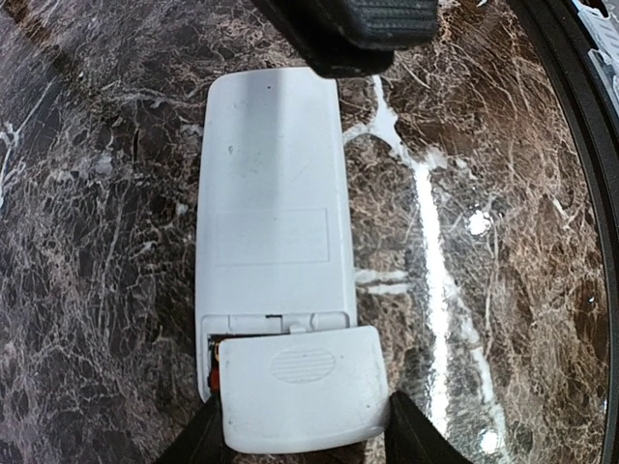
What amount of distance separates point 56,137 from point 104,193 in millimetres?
59

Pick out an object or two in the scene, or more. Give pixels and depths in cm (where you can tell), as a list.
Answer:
- orange-red battery [213, 371]
- remote control [271, 213]: 11.0 cm

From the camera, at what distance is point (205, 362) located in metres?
0.10

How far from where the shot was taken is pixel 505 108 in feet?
0.46

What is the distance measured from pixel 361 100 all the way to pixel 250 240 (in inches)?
3.28

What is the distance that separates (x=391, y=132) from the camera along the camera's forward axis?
137 mm

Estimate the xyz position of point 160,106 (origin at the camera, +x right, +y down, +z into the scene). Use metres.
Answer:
(-0.070, -0.062, 0.146)

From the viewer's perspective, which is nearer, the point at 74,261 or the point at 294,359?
the point at 294,359

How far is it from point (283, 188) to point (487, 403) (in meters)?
0.12

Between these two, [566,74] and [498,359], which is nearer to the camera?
[498,359]

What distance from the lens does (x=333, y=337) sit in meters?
0.10

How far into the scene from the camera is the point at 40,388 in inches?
4.45

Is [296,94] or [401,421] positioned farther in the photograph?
[296,94]

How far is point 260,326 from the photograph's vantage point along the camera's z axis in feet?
0.34

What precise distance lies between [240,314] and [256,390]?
0.03 metres

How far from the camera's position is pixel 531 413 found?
104mm

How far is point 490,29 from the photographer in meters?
0.15

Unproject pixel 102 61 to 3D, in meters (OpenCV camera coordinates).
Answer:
(-0.122, -0.105, 0.159)
